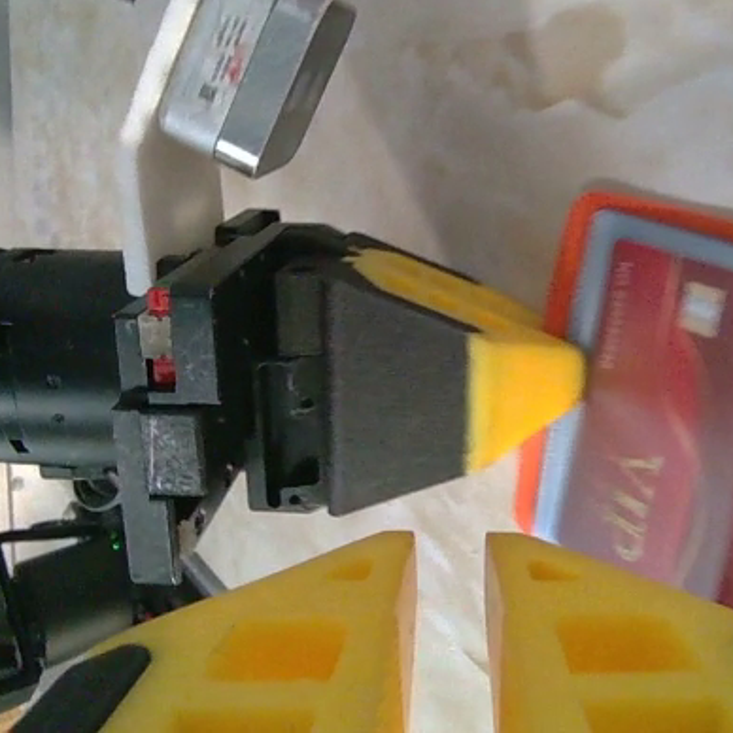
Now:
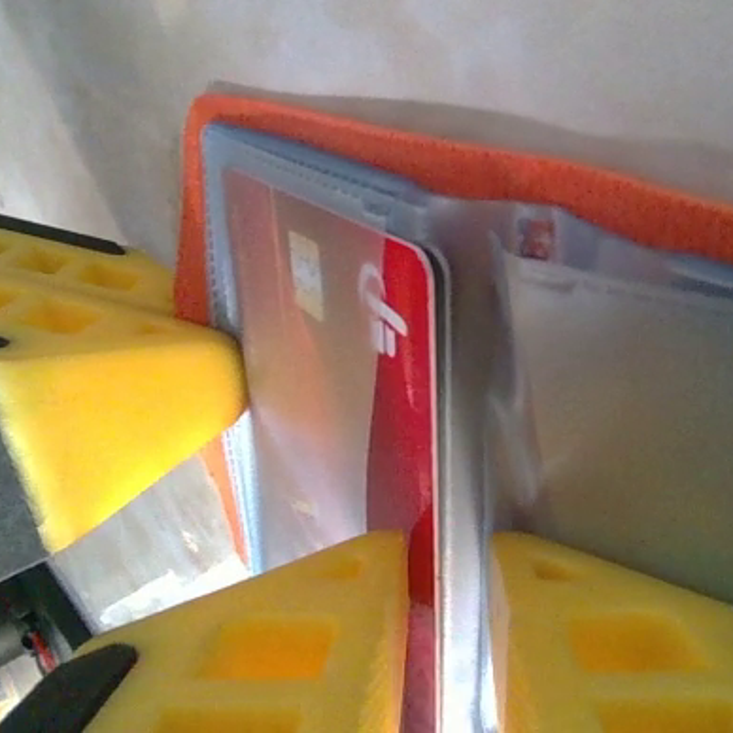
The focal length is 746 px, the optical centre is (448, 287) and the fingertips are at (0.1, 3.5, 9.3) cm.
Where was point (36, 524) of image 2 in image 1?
[466, 452]
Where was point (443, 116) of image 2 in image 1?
out of view
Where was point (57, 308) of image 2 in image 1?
[481, 315]
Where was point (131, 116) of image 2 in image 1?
[492, 192]
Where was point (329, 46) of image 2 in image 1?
[719, 178]
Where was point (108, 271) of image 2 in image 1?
[482, 295]
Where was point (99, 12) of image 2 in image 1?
[482, 121]
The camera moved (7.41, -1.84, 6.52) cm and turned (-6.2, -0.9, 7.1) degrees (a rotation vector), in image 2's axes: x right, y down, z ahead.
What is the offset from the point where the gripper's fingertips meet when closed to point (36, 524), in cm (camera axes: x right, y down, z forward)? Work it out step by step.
Match in image 1: (466, 452)
Lens distortion: small
Without the rotation = (466, 452) rotated by (6.2, 0.9, -7.1) degrees = (492, 365)
Shift in x = 492 - 36 = 456 px
Pixels from centre = 492 - 448 = 44 px
Depth = (focal length * move right - pixels from centre * move ahead) / shift = (746 * 7.41 - 44 * 6.52) / 456 = (5527.86 - 286.88) / 456 = 5240.98 / 456 = 11.5 cm
Right of the camera = (x - centre x) * depth / focal length = (36 - 448) * 11.5 / 746 = -6.4 cm
Down from the camera = (y - centre y) * depth / focal length = (524 - 287) * 11.5 / 746 = 3.7 cm
Offset = (right, down, depth) - fingertips = (-6.4, 3.7, 11.5) - (0.1, 3.5, 9.3) = (-6.5, 0.2, 2.2) cm
Between the fingers? no
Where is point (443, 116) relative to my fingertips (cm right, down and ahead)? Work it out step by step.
Match in image 1: out of view, so can't triangulate
Estimated depth: about 8.5 cm
Right of the camera = (x - centre x) * depth / focal length = (443 - 448) * 8.5 / 746 = -0.1 cm
Down from the camera = (y - centre y) * depth / focal length = (116 - 287) * 8.5 / 746 = -1.9 cm
Offset = (right, down, depth) - fingertips = (-0.1, -1.9, 8.5) - (0.1, 3.5, 9.3) = (-0.2, -5.4, -0.8) cm
Between the fingers? no
